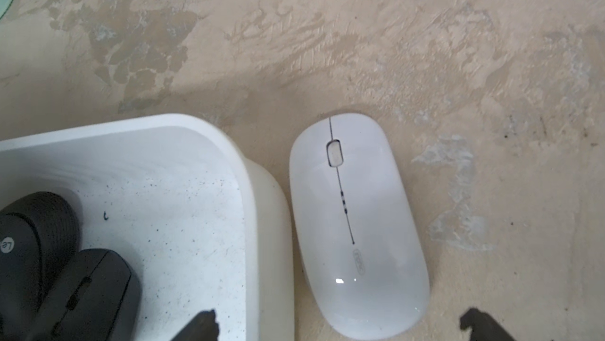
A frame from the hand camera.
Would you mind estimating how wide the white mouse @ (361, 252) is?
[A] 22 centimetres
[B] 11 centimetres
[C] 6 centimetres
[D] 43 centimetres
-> [C]
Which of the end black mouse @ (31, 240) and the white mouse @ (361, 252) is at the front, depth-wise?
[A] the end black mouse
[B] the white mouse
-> [B]
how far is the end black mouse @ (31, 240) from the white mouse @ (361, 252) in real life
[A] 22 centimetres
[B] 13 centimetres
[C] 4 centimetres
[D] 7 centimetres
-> [A]
